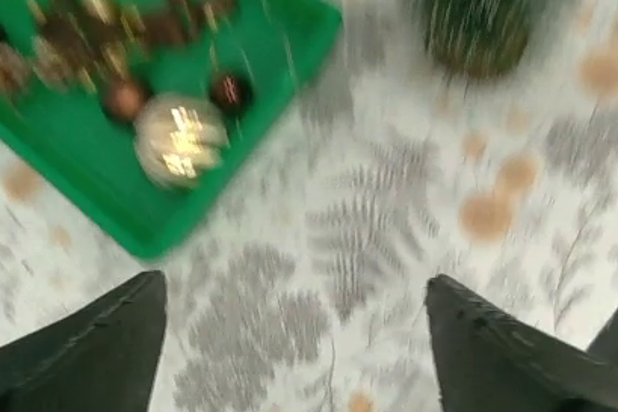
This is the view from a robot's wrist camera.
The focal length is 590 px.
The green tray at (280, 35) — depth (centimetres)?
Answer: I'd estimate 51.2 centimeters.
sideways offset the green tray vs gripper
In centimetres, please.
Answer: It comes to 1.9 centimeters left.
